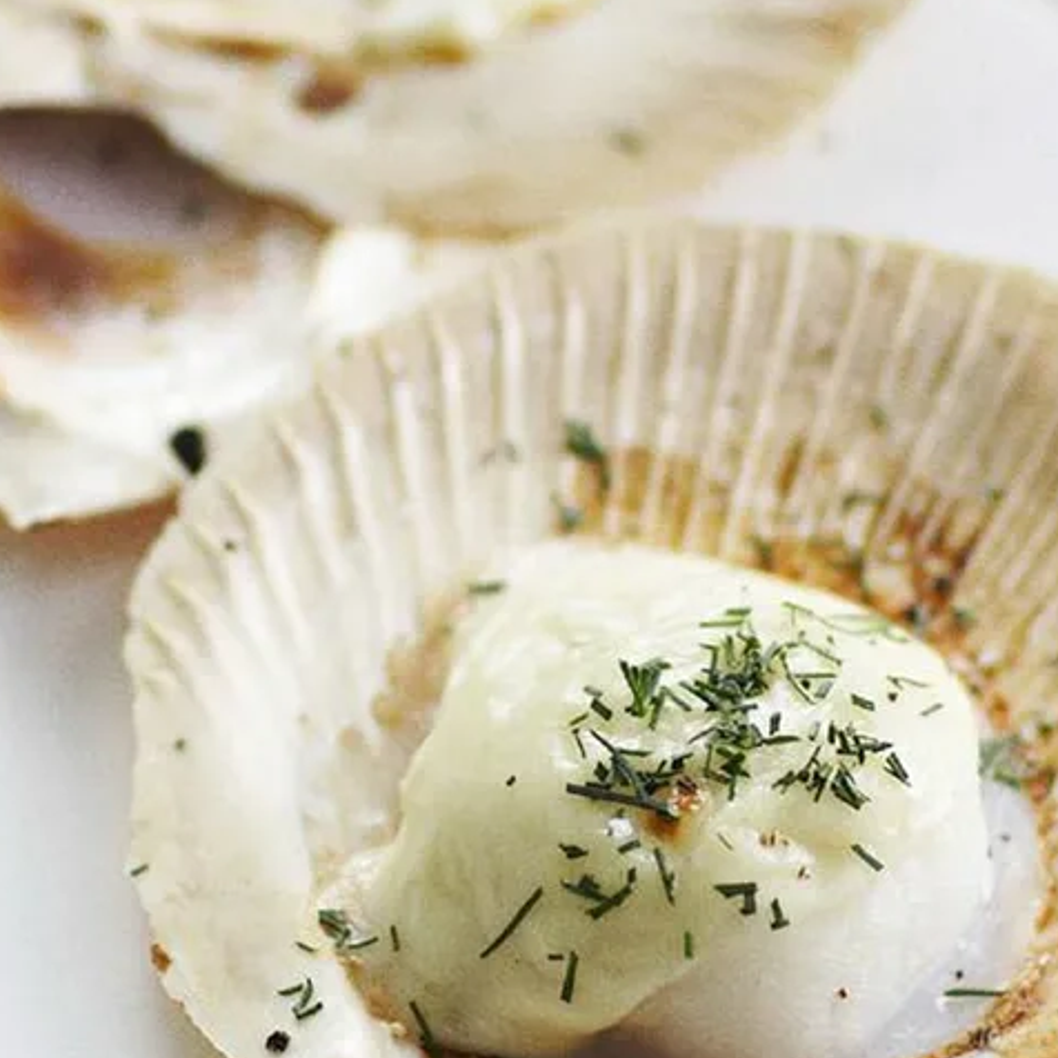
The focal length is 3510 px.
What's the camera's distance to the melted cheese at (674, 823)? roughly 23.4 cm
